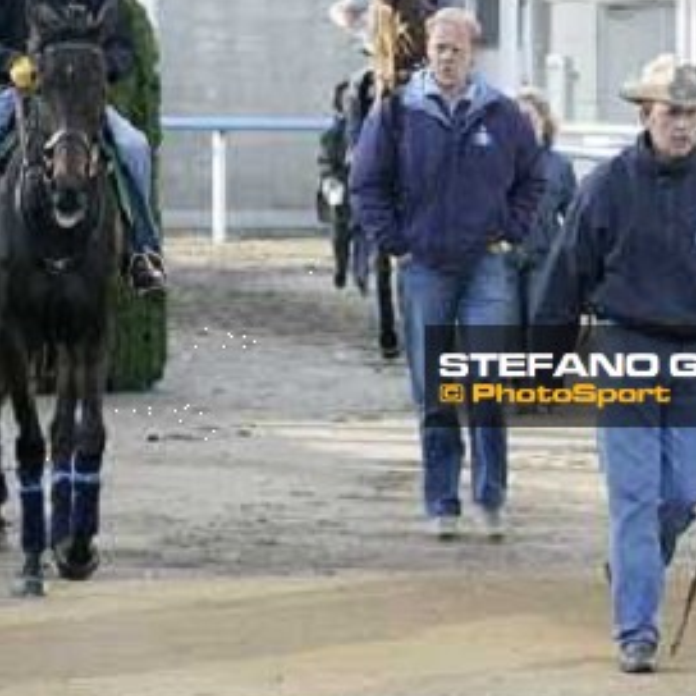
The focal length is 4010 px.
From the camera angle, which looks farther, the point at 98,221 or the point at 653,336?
the point at 98,221

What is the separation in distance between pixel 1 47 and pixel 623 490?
325cm

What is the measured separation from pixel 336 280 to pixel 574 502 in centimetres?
1091

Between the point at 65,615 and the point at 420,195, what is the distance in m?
2.42

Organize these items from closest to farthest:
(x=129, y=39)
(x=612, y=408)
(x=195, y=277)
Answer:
1. (x=612, y=408)
2. (x=129, y=39)
3. (x=195, y=277)

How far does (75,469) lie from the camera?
14.3m

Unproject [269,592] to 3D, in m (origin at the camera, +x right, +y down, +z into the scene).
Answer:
(-0.28, 0.87, 14.30)

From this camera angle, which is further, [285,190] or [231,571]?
[285,190]

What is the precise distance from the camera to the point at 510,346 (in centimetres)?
1568

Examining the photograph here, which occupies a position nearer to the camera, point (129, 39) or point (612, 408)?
point (612, 408)

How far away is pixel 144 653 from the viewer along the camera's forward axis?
42.1ft

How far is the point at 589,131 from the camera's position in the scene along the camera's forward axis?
91.7 ft

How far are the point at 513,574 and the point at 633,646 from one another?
246cm

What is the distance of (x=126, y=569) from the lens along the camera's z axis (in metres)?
15.0

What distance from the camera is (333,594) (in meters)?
14.2

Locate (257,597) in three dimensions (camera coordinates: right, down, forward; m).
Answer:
(-0.32, 0.88, 14.16)

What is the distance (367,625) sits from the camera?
44.1 feet

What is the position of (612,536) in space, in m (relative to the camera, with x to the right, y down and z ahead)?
(0.81, 0.57, 12.29)

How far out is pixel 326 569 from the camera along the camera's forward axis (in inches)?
592

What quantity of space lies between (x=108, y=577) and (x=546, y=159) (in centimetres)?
480

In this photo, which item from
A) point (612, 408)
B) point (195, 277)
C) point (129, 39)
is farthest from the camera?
point (195, 277)

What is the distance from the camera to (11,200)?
14.4 meters

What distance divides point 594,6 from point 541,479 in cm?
1113
